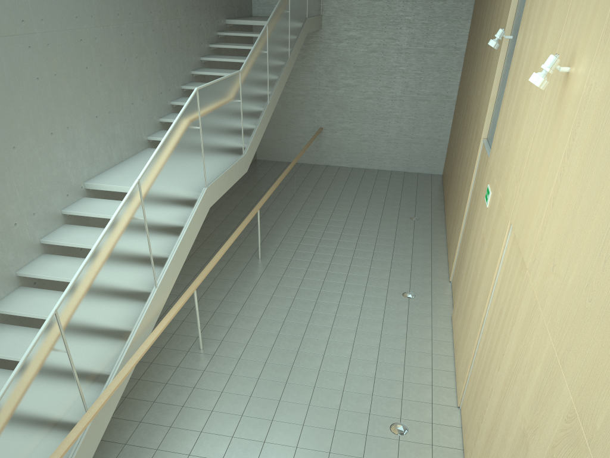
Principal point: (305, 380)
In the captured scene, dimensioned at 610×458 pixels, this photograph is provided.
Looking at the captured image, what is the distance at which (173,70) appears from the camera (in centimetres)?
794

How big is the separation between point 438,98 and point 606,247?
36.2 feet

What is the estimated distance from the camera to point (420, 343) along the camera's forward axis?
21.0 feet

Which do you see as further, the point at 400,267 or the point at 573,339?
the point at 400,267

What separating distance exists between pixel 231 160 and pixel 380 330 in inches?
116

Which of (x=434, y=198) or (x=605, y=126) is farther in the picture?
(x=434, y=198)

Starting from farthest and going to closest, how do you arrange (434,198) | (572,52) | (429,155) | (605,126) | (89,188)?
(429,155) → (434,198) → (89,188) → (572,52) → (605,126)

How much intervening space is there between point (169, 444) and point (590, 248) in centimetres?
384

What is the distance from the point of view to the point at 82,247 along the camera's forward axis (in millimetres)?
5447

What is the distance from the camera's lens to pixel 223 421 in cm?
515

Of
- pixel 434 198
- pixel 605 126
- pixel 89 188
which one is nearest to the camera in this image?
pixel 605 126

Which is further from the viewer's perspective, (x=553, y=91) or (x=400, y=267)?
(x=400, y=267)

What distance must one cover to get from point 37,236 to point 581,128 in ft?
16.9

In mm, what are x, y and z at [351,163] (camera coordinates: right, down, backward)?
(1167, -5409, -12630)

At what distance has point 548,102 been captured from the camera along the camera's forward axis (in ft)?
11.4

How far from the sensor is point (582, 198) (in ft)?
8.46

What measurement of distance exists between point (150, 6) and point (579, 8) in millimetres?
6228

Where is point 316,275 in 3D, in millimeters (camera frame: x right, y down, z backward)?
(171, -1621, -7832)

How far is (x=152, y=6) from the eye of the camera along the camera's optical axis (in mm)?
7077

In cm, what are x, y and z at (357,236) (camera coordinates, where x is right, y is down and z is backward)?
(95, -260, -913)

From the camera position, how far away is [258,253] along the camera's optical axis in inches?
323

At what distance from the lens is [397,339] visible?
6458mm

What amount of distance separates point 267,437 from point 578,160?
340 cm
